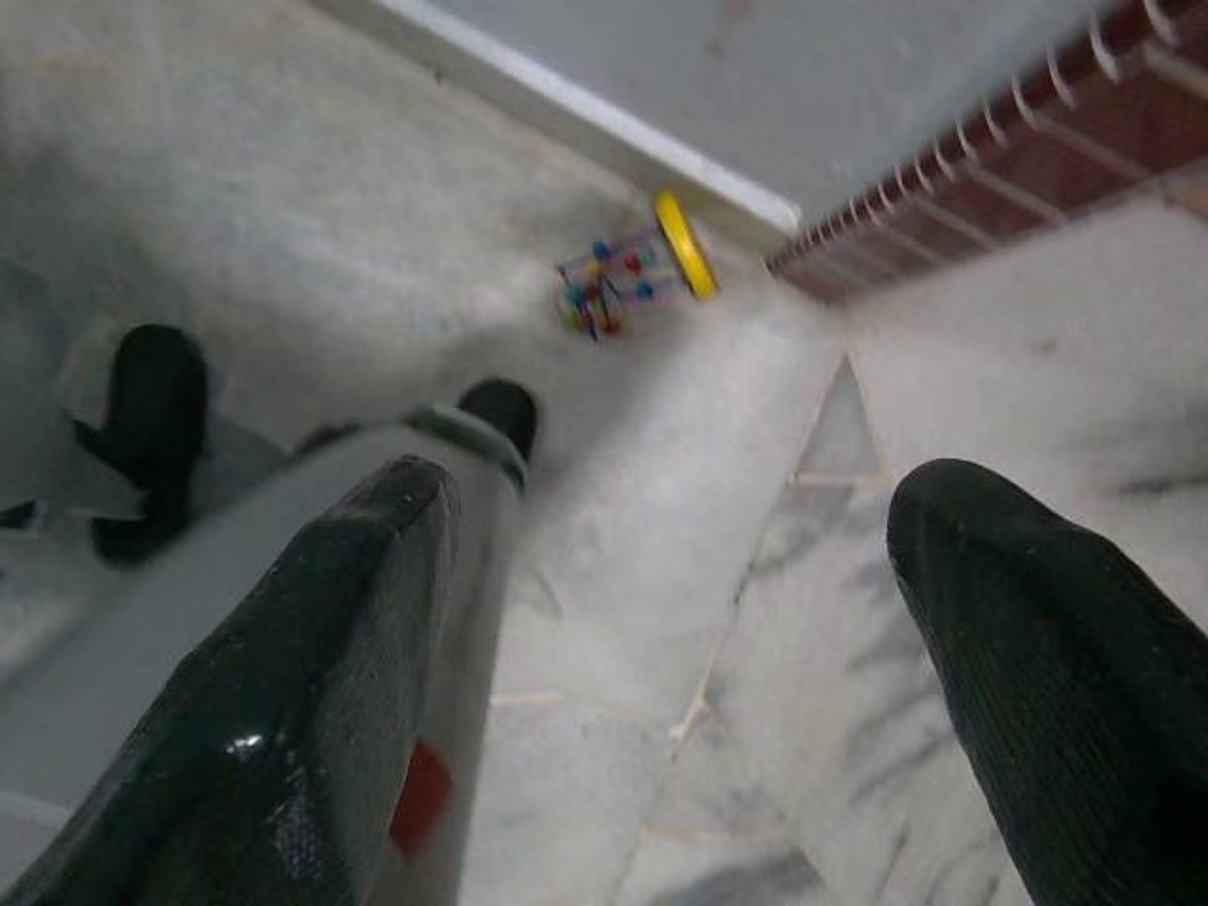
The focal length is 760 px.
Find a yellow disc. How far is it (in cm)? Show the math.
Pixel: (676, 231)
Edges: (659, 193), (708, 295)
Apparent size = sqrt((708 - 659)^2 + (295 - 193)^2) = 113 px
True size ≈ 8.0 cm
Distance = focal length * true size / apparent size = 760 * 8.0 / 113 = 53.8 cm
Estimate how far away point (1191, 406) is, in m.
0.646
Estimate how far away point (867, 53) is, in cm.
30.6
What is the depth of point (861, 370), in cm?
63.1
